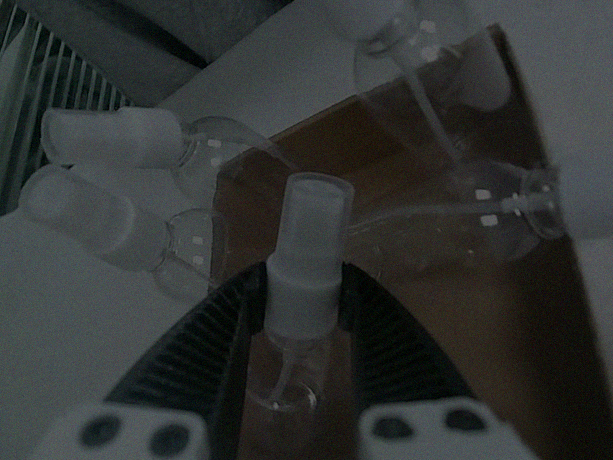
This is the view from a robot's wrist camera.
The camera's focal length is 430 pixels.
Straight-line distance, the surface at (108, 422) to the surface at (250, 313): 5.0 centimeters.
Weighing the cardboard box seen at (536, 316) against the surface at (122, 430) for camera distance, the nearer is the surface at (122, 430).
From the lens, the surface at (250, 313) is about 12.1 centimeters away.
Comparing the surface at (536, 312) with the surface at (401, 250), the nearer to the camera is the surface at (536, 312).
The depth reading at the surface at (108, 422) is 7.6 centimeters.
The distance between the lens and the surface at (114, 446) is 7.1 centimeters.
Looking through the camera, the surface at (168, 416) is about 7.7 centimeters away.
